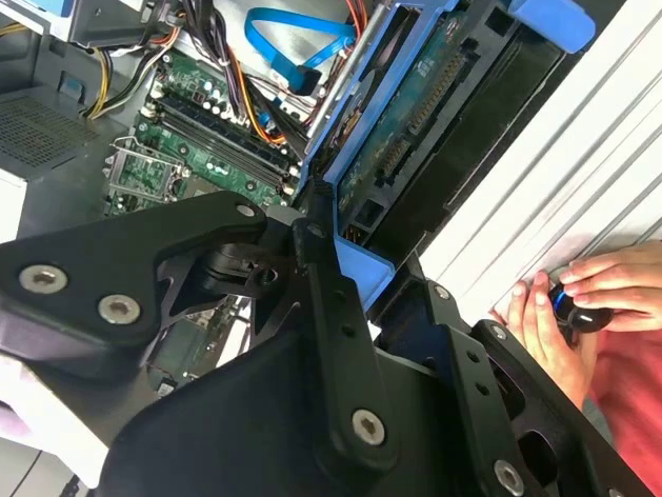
range to pixel column 527, row 432 (inches): 4.0
how much farther pixel column 231, row 125 is than pixel column 484, row 46 (inches): 11.7
camera-to-pixel column 245, row 431 distance (inches): 2.5
farther one between pixel column 29, row 147 and pixel column 597, row 192: pixel column 597, row 192
real distance pixel column 484, row 46 to pixel column 525, row 176 (inches): 14.7
pixel column 525, row 176 z distance from camera (inches): 17.0
true distance pixel column 527, row 432 to pixel column 245, row 431 (inches): 2.9
